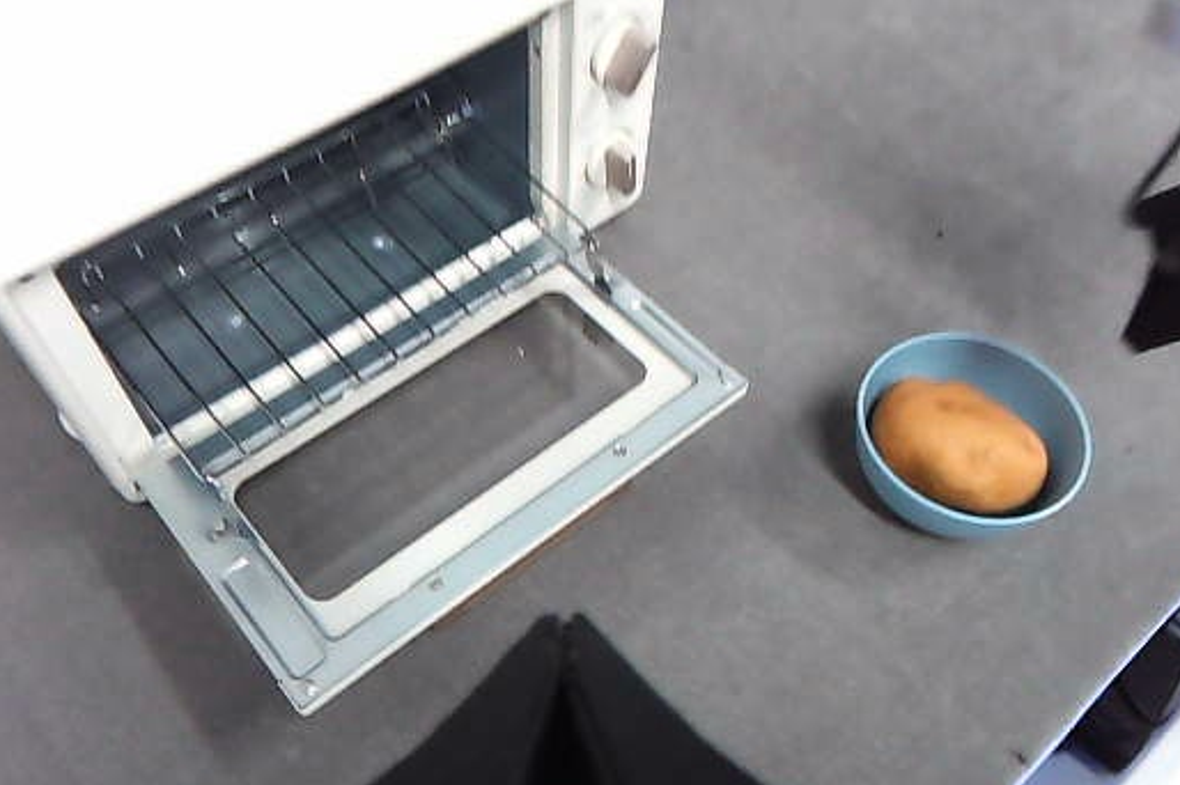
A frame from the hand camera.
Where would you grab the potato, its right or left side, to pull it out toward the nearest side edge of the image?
Right.

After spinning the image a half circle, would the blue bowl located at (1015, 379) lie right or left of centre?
Left.

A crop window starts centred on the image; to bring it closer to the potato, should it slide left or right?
Right.

